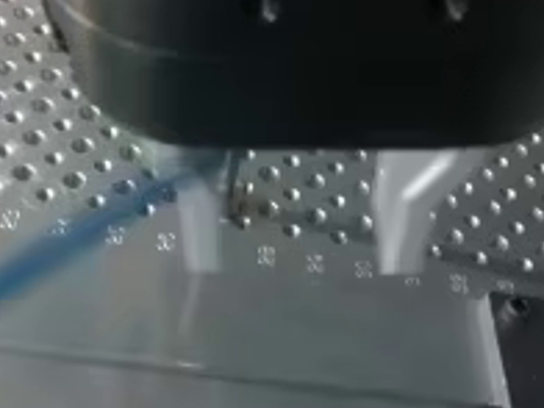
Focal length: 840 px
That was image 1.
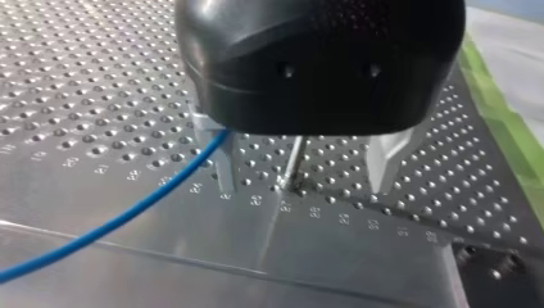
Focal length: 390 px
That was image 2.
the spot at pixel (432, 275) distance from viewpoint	23.8cm.
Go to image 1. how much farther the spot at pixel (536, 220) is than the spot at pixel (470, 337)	5.2cm.
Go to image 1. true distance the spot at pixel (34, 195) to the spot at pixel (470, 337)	17.8cm.
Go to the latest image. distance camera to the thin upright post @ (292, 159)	25.9cm.
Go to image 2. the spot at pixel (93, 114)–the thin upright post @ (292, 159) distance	15.0cm.
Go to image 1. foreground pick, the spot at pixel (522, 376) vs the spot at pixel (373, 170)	The spot at pixel (522, 376).
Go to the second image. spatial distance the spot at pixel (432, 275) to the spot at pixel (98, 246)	19.4cm.
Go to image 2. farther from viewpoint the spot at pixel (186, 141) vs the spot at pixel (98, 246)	The spot at pixel (186, 141).
